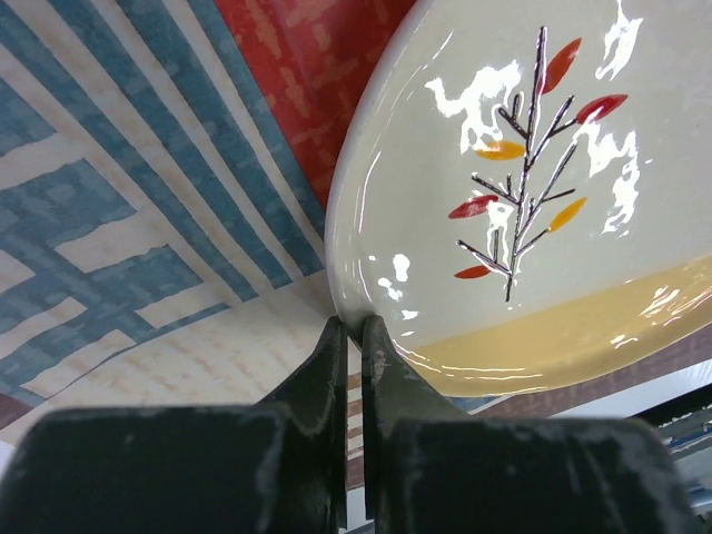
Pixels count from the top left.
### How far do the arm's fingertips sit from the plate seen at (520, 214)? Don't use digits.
Six centimetres

